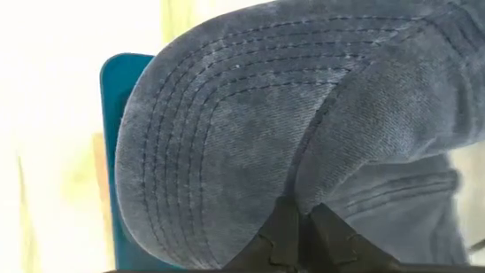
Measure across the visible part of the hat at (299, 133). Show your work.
Physical span: about 12.8 cm
Opposite edges: (119, 136), (448, 132)
Span in the image = sqrt((448 - 119)^2 + (136 - 132)^2) = 329 px
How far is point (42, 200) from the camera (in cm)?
21.7
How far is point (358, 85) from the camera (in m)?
0.097
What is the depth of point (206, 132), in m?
0.108
